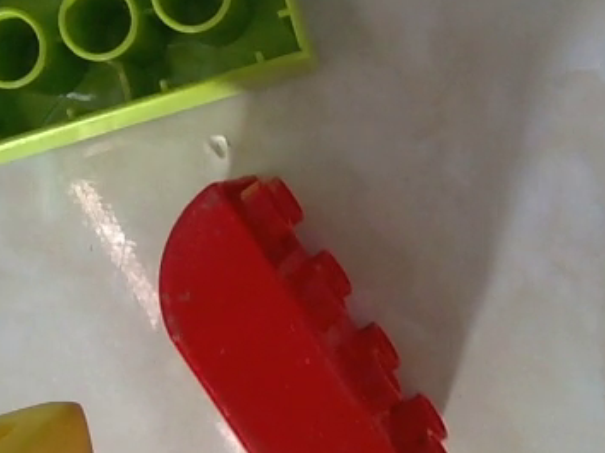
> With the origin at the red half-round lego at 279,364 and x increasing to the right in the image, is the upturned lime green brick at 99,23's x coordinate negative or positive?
negative
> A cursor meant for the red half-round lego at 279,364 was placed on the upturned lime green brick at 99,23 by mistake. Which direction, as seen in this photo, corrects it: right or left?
right
